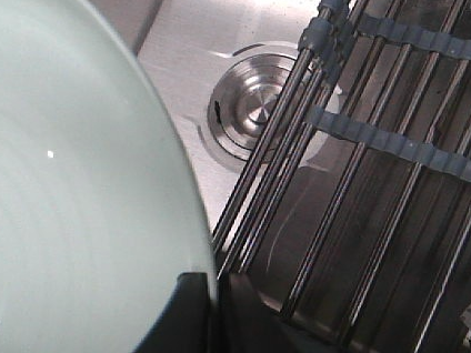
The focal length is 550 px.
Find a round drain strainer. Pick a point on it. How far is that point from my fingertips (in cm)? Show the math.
Where the fingertips would meet: pixel (215, 313), depth ≈ 12.0 cm
Round drain strainer: pixel (244, 96), depth ≈ 50.3 cm
Forward = object depth - fingertip depth = 50.3 - 12.0 = 38.3 cm
Right of the fingertips ≈ 2.7 cm
Down from the fingertips ≈ -10.4 cm
Distance = √(forward² + right² + down²) = √(38.3² + 2.7² + (-10.4)²) = 39.8 cm
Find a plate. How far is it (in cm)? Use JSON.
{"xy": [32, 212], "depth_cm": 17.2}
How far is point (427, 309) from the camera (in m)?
0.311
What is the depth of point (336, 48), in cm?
32.2
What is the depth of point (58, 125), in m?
0.166
